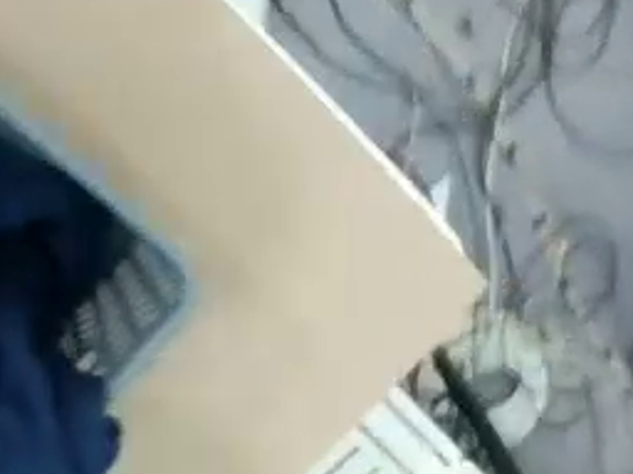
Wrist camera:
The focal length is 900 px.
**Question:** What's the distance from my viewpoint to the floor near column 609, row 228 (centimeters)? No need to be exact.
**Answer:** 163 centimeters.

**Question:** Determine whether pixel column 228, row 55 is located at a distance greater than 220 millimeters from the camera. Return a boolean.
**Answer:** True

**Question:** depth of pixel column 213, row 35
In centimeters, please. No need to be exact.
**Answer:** 48 centimeters.

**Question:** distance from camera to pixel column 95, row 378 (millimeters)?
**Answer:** 384 millimeters.

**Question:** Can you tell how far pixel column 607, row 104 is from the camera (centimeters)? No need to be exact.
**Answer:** 157 centimeters.

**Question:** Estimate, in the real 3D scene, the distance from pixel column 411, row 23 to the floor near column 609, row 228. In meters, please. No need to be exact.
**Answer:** 0.54 meters.

